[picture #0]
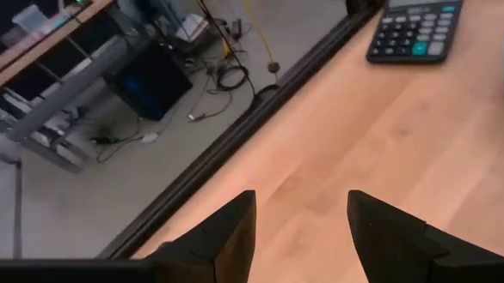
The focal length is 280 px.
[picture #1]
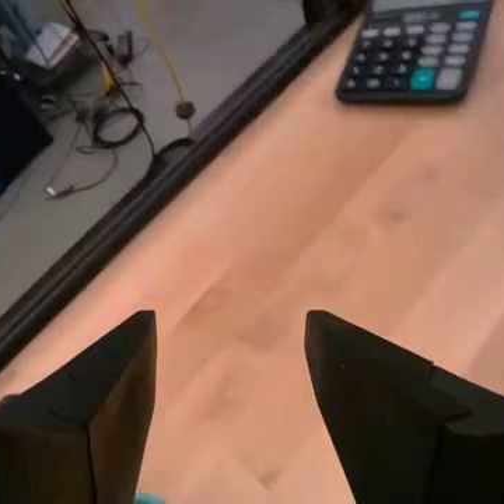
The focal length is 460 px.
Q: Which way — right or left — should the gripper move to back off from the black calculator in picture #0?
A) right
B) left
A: B
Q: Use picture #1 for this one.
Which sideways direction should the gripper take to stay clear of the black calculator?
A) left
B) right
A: A
